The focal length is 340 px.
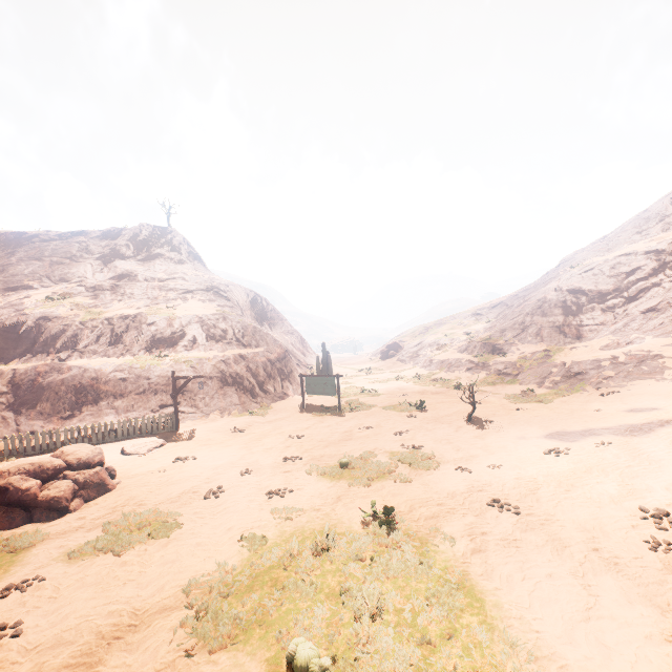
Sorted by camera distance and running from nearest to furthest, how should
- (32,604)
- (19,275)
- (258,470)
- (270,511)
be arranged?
1. (32,604)
2. (270,511)
3. (258,470)
4. (19,275)

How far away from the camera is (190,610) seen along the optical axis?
219 inches

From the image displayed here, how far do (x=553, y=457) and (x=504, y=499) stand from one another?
356 centimetres

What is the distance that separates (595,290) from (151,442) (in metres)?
34.4

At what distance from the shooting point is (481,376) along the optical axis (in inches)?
1080

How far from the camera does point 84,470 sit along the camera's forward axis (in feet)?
33.2

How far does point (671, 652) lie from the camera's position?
443 centimetres

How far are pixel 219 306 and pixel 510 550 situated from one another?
30.0 meters

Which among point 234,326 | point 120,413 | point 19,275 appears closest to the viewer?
point 120,413

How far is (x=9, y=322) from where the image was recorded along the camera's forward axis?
24.0m

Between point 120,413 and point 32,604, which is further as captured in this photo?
point 120,413

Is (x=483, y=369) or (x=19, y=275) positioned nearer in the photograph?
(x=483, y=369)

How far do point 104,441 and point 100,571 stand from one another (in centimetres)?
1093

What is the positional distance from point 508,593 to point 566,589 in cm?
95

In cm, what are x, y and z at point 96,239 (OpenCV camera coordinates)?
(-3066, -1228, 4294)

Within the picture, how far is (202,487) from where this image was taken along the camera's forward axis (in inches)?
405

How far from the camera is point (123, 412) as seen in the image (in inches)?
703

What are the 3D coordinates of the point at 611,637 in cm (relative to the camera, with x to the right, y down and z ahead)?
(385, 421, 469)

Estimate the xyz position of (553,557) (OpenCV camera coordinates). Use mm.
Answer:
(4146, 4206, 6395)

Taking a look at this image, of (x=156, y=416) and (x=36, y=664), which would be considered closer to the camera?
(x=36, y=664)

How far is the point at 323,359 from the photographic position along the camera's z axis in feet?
98.0

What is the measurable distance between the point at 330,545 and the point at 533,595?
146 inches

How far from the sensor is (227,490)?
998 centimetres
